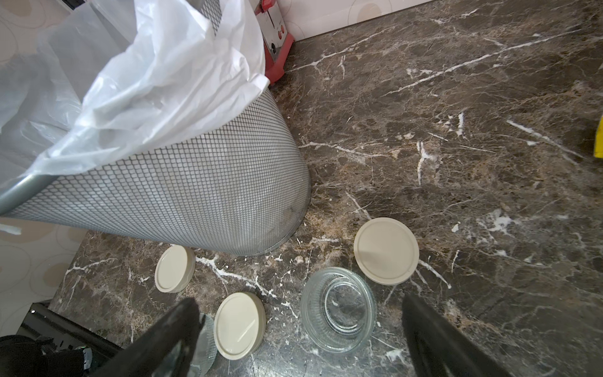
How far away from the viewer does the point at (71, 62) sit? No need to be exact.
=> about 9 in
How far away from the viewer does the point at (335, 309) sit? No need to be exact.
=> about 11 in
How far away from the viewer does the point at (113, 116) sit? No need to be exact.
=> about 4 in
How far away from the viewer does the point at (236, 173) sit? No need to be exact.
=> about 8 in
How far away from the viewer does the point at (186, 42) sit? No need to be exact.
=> about 4 in
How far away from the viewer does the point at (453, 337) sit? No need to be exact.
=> about 3 in
